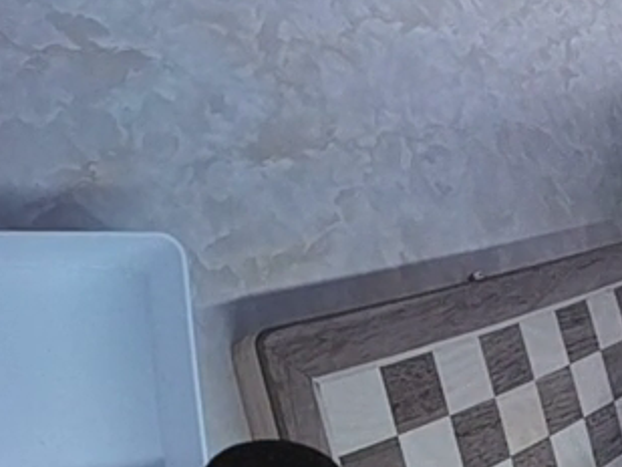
Which one is closer up, pixel column 232, row 341 or pixel column 451, row 180?
Options: pixel column 232, row 341 | pixel column 451, row 180
=> pixel column 232, row 341
I'm trying to figure out if pixel column 369, row 214 or pixel column 371, row 359 is closer to the camera. Which?
Options: pixel column 371, row 359 | pixel column 369, row 214
=> pixel column 371, row 359
Which one is closer to the lens, pixel column 202, row 1 or pixel column 105, row 264, in this image?
Options: pixel column 202, row 1 | pixel column 105, row 264
=> pixel column 105, row 264
How far is pixel column 13, row 198 from me, looking through this camera?
Options: 259mm | 148mm
=> 259mm
